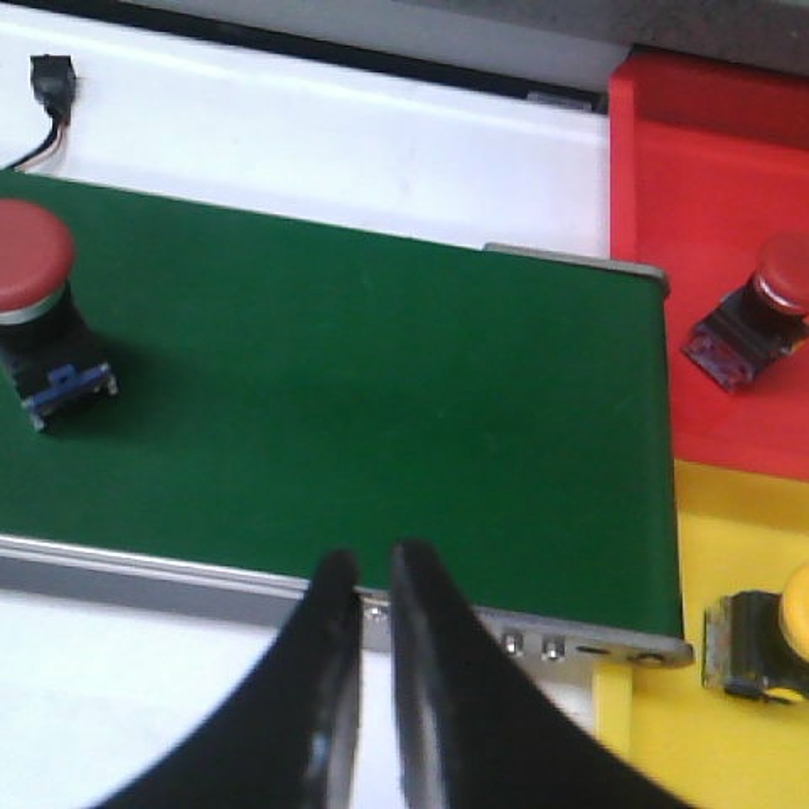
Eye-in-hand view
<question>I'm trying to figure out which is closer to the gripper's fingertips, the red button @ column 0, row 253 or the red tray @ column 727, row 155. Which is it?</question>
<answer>The red button.</answer>
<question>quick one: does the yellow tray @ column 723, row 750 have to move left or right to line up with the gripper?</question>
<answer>Left.</answer>
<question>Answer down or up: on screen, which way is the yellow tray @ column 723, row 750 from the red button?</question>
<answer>Down.</answer>
